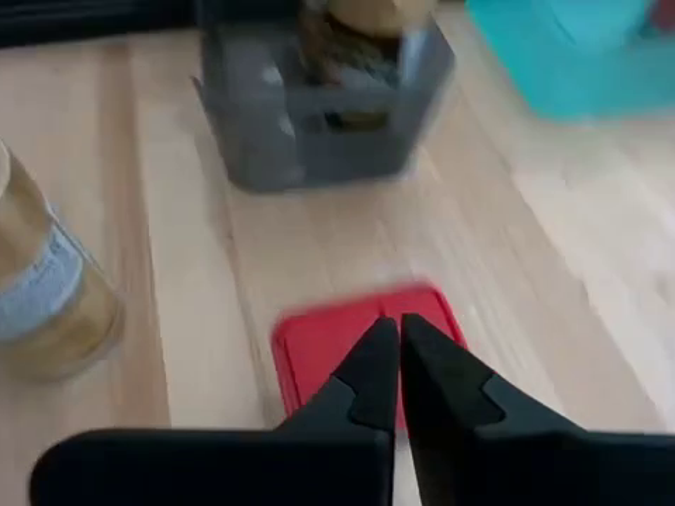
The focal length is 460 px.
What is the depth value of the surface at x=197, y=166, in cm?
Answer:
roughly 29.6 cm
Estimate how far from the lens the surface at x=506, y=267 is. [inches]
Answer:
roughly 10.5 in
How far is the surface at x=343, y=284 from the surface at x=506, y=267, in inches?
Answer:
roughly 3.9 in
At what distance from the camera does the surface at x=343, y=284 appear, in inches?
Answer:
roughly 10.1 in
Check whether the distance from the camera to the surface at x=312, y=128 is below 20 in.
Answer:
yes
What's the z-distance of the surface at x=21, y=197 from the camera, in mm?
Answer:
roughly 158 mm
